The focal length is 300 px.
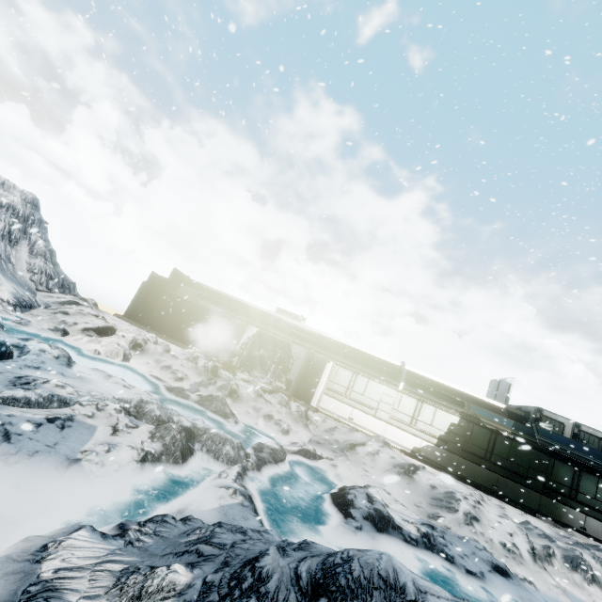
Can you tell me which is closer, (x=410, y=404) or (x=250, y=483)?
(x=250, y=483)

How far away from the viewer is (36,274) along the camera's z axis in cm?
1655

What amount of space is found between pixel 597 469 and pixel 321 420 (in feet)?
42.8

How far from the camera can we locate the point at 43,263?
17234 mm

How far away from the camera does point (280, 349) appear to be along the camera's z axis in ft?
81.8

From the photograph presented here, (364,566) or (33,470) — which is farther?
(33,470)

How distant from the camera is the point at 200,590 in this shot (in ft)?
7.79

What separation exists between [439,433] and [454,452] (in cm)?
106

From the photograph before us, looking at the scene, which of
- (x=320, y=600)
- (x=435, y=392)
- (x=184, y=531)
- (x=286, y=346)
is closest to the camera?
(x=320, y=600)

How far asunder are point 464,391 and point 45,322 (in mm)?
21924

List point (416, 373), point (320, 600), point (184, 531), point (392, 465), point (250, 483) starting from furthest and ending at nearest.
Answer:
point (416, 373) > point (392, 465) > point (250, 483) > point (184, 531) > point (320, 600)

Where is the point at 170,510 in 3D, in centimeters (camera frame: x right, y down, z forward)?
(-196, 314, 452)

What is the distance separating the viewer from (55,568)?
2691mm

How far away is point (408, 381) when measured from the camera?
21078 millimetres

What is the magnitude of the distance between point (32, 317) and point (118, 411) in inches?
400

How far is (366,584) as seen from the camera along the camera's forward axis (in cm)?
229

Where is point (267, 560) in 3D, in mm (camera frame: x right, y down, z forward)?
(-280, 2173, 2523)

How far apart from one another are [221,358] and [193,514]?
44.6 ft

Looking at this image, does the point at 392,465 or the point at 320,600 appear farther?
the point at 392,465

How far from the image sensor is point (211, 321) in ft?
62.8

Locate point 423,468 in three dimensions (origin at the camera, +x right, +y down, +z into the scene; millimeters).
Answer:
(4900, 6702, 12016)

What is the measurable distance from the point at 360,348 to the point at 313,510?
537 inches

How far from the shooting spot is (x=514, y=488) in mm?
14023
